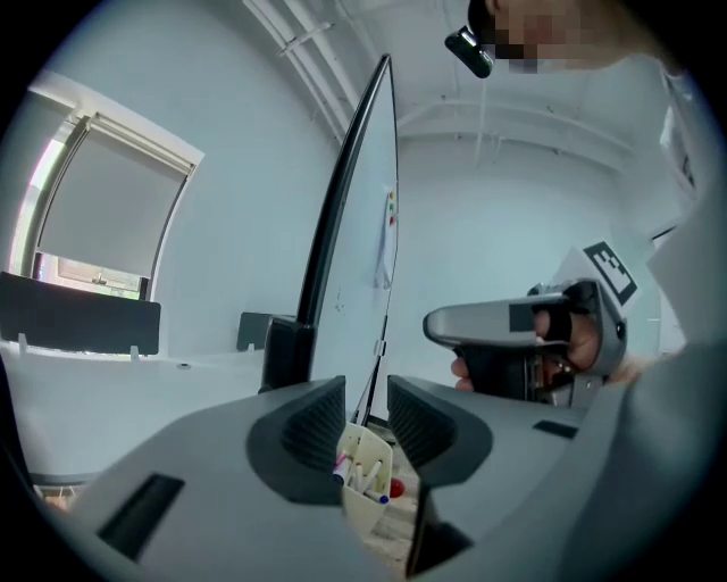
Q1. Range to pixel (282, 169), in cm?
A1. 104.5 centimeters

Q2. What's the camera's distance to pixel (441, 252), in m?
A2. 1.572 meters

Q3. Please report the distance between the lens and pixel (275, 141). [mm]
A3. 925 millimeters

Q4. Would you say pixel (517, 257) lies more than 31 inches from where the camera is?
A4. yes

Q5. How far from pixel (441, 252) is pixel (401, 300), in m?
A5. 0.612 meters

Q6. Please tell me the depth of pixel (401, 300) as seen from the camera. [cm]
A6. 164.8 centimeters

